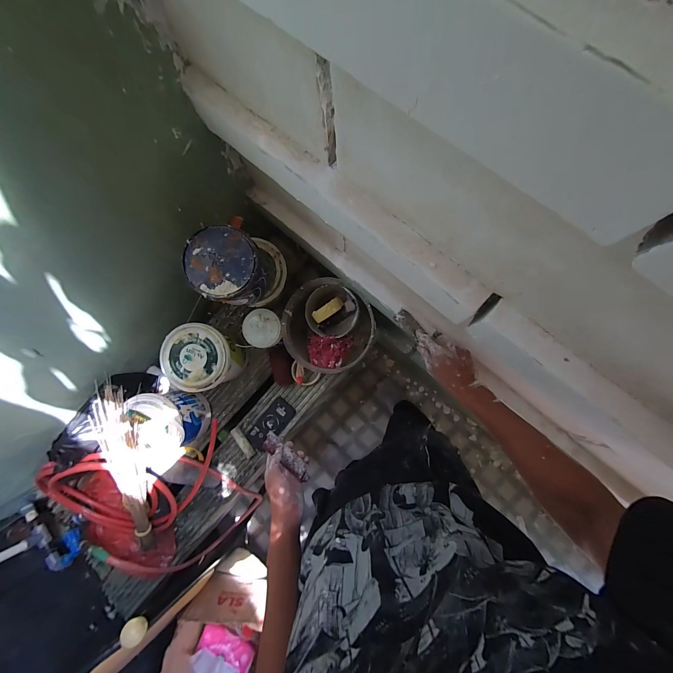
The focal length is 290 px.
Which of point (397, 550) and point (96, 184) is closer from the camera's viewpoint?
point (397, 550)

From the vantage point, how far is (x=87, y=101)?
0.395m

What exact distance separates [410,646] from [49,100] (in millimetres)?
697

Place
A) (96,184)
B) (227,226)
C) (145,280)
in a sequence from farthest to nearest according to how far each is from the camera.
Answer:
(145,280)
(227,226)
(96,184)

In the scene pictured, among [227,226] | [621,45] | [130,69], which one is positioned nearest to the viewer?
[621,45]

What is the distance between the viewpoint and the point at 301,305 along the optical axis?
0.825 meters

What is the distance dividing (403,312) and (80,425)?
878 millimetres

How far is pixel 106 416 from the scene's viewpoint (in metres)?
0.663

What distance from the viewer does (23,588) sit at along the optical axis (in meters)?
0.758

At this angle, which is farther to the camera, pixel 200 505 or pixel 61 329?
pixel 200 505

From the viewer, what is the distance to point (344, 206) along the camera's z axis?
41.6 centimetres

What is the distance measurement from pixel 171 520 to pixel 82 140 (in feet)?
3.173

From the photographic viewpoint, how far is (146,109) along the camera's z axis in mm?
451

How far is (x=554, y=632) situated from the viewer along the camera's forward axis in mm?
186

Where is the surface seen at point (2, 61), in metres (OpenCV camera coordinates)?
(-0.366, -0.302, 0.320)

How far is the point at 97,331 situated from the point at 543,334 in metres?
0.873

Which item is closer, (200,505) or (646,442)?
(646,442)

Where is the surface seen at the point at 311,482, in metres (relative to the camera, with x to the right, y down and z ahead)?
(-0.120, 0.696, 1.390)

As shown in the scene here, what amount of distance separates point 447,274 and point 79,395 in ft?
3.058

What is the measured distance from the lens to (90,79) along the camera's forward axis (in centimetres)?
38.2

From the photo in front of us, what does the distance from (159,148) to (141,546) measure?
1057 mm

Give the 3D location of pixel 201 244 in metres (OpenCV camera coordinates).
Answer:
(-0.277, -0.188, 0.598)

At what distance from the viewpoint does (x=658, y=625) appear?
16.4 cm
